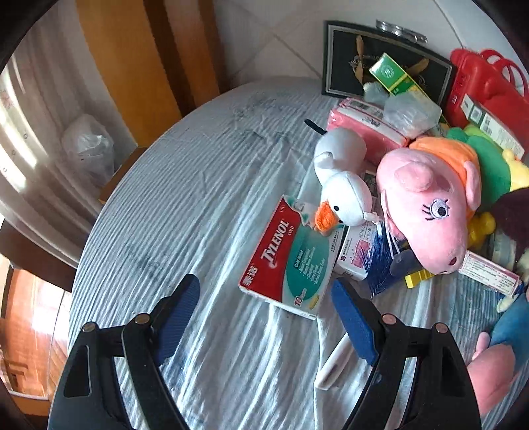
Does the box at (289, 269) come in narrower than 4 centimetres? no
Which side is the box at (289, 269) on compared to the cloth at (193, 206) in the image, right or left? right
